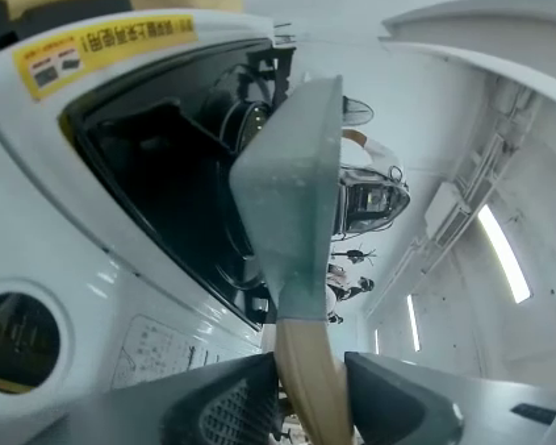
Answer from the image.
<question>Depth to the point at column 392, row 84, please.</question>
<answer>roughly 201.7 centimeters</answer>
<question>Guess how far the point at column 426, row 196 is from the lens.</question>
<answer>roughly 292.6 centimeters</answer>
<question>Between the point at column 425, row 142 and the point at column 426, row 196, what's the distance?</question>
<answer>roughly 102.6 centimeters</answer>
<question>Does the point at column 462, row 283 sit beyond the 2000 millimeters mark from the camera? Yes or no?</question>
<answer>yes</answer>
